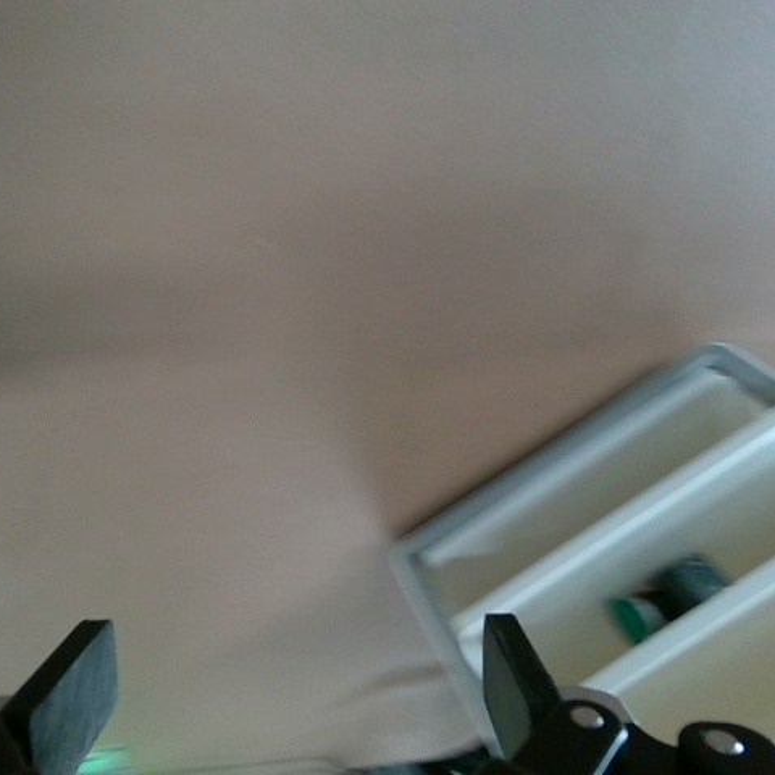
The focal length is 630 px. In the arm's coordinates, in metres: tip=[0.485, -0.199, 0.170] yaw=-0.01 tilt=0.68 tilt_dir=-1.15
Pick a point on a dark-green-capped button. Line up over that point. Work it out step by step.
Dark-green-capped button: at (667, 594)
Going straight down, the gripper lands at: (195, 294)
Offset right in the picture ≈ 0.276 m
Offset up in the picture ≈ -0.238 m
Picture right, in the arm's axes = (cos(yaw), sin(yaw)) = (cos(-0.01), sin(-0.01)) = (1.000, -0.010)
Picture up, in the arm's axes = (-sin(yaw), cos(yaw)) = (0.010, 1.000)
Move = offset right × picture right + offset up × picture up = 0.276 × (1.000, -0.010) + (-0.238) × (0.010, 1.000) = (0.274, -0.241) m
New position = tip + move = (0.485, -0.199) + (0.274, -0.241) = (0.759, -0.440) m
Length of the move = √(0.274² + (-0.241)²) = 0.365 m
Lined up before moving (within 0.02 m)? 0.365 ≥ 0.02, so no
